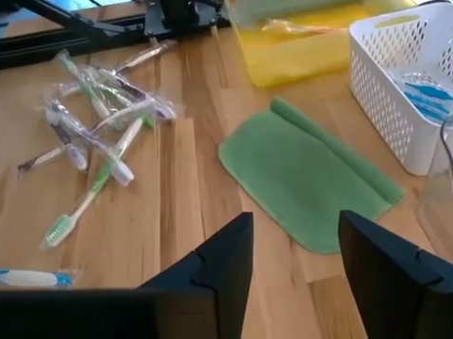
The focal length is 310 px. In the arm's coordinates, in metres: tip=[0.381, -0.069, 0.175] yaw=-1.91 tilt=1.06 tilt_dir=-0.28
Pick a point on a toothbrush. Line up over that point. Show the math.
Toothbrush: at (65, 222)
Spot straight below the gripper: (308, 334)
Offset right in the picture: about -0.246 m
Offset up in the picture: about 0.106 m
Picture right, in the arm's axes = (cos(yaw), sin(yaw)) = (cos(-1.91), sin(-1.91)) = (-0.333, -0.943)
Picture up, in the arm's axes = (-sin(yaw), cos(yaw)) = (0.943, -0.333)
Move = offset right * picture right + offset up * picture up = -0.246 * (-0.333, -0.943) + 0.106 * (0.943, -0.333) = (0.182, 0.197) m
Goal = tip + move = (0.381, -0.069) + (0.182, 0.197) = (0.563, 0.128) m
Distance to move = sqrt(0.182^2 + 0.197^2) = 0.268 m
Lined up to begin with (within 0.02 m)? 0.268 >= 0.02, so no
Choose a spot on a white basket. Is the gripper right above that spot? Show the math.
White basket: at (428, 40)
Spot straight below the gripper: (308, 334)
Offset right in the picture: about 0.186 m
Offset up in the picture: about 0.337 m
Picture right, in the arm's axes = (cos(yaw), sin(yaw)) = (cos(-1.91), sin(-1.91)) = (-0.333, -0.943)
Picture up, in the arm's axes = (-sin(yaw), cos(yaw)) = (0.943, -0.333)
Move = offset right * picture right + offset up * picture up = 0.186 * (-0.333, -0.943) + 0.337 * (0.943, -0.333) = (0.256, -0.288) m
Goal = tip + move = (0.381, -0.069) + (0.256, -0.288) = (0.637, -0.357) m
Distance to move = sqrt(0.256^2 + (-0.288)^2) = 0.385 m
Lined up (within 0.02 m)? 0.385 >= 0.02, so no
